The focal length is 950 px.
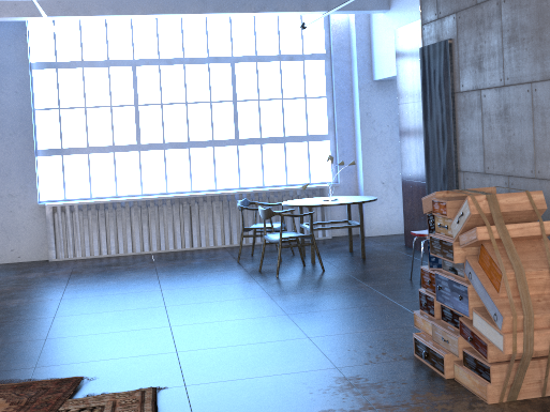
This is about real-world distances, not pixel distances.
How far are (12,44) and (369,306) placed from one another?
311 inches

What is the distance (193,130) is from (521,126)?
8886 millimetres

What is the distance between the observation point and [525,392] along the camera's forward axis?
233 inches

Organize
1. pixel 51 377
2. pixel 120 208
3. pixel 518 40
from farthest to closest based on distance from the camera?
1. pixel 120 208
2. pixel 51 377
3. pixel 518 40

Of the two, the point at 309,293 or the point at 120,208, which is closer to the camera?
the point at 309,293

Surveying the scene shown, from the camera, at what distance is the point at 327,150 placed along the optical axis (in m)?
15.5

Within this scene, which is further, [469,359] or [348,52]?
[348,52]

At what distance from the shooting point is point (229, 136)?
1528 centimetres

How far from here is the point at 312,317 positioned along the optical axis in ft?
29.6

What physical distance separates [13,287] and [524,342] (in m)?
8.15

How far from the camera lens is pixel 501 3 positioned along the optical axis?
7083 millimetres

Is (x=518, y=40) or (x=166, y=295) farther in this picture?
(x=166, y=295)

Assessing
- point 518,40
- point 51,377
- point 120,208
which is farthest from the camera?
point 120,208

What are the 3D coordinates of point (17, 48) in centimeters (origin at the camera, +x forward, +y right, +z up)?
(1459, -382, 236)

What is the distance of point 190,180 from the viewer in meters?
15.2

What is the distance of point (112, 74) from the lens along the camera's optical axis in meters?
14.9

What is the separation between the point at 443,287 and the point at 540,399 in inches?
44.0

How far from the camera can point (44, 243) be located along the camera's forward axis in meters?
14.9

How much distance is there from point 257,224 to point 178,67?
122 inches

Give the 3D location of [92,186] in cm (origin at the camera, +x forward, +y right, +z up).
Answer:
(1501, -278, 31)

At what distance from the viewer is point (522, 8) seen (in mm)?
6699

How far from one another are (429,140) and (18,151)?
25.6 feet

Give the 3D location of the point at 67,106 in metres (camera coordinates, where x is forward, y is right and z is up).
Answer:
(14.87, -3.15, 1.53)
